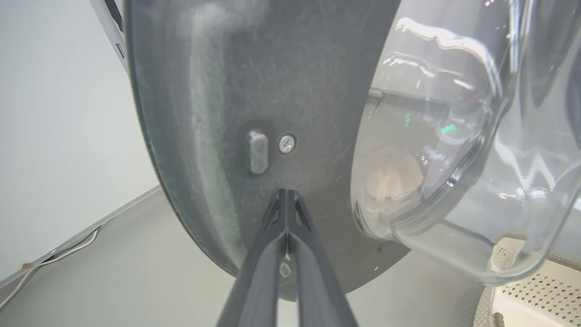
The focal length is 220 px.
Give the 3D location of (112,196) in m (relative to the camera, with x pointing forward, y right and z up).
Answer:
(0.639, -0.531, -0.103)

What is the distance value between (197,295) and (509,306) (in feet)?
2.050

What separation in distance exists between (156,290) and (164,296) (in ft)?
0.091

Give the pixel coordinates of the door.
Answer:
[254, 68]

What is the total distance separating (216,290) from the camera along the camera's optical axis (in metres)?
0.484

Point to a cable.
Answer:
(61, 256)

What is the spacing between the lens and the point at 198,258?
0.544 m

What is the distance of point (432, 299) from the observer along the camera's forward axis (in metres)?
0.427

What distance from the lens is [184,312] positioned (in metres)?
0.456

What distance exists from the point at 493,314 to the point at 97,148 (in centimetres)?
90.4

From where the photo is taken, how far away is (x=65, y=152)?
0.535 metres

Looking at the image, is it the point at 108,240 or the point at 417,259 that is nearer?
the point at 417,259

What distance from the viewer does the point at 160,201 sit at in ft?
2.320

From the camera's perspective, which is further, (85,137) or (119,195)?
(119,195)

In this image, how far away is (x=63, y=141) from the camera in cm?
52.9

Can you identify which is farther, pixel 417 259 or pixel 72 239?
pixel 72 239

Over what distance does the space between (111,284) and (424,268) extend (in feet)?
2.387

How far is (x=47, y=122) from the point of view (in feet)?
1.636

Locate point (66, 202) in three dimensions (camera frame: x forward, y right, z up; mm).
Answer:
(566, -606, -109)
